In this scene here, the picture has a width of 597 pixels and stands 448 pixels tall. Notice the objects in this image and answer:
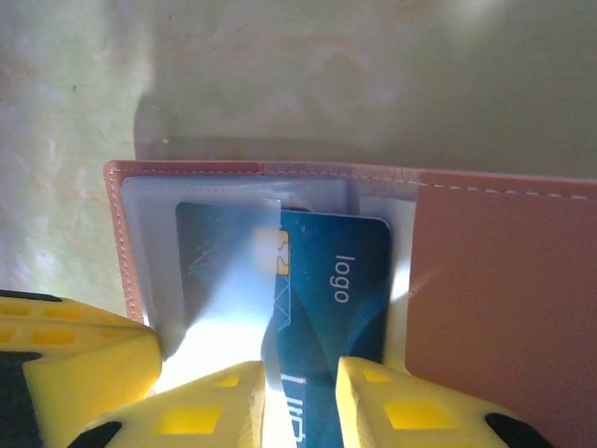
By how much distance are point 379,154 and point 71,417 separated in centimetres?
9.4

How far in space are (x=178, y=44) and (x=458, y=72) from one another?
0.075 meters

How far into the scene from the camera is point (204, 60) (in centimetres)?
10.4

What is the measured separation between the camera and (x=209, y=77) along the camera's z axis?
10.5 cm

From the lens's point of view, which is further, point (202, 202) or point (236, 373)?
point (202, 202)

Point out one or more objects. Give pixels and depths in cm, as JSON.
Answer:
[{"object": "tan card holder", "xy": [512, 285], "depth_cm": 7.2}, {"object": "dark blue credit card", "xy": [333, 285], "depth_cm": 9.1}]

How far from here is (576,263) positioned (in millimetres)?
67

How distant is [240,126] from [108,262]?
0.273ft

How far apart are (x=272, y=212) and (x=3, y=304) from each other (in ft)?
0.283

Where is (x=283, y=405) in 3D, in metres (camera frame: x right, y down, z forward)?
(-0.004, 0.051, 0.108)

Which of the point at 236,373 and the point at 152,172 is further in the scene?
the point at 152,172

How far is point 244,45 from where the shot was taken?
0.319 ft

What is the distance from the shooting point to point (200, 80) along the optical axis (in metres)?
0.107

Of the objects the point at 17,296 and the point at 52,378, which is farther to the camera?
the point at 17,296

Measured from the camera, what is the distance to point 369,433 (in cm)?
6.2

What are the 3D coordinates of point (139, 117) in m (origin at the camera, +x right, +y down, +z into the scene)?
(-0.050, -0.033, 0.121)

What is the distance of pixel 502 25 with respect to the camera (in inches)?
2.78

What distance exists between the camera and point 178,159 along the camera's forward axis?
0.117 metres
